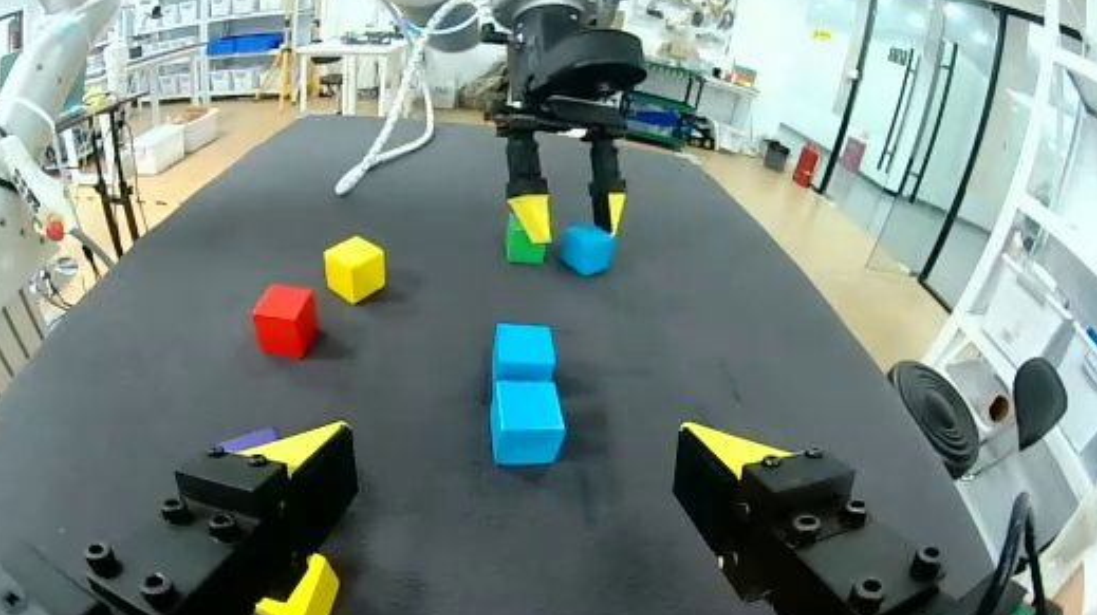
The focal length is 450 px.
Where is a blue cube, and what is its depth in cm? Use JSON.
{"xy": [525, 406], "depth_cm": 20.0}
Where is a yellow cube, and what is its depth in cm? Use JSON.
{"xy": [356, 263], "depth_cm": 27.4}
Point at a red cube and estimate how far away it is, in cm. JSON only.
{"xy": [286, 311], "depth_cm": 22.3}
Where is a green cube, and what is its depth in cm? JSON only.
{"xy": [521, 248], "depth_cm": 35.3}
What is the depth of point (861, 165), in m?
3.280
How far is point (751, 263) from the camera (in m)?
0.434
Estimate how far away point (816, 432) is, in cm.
24.1
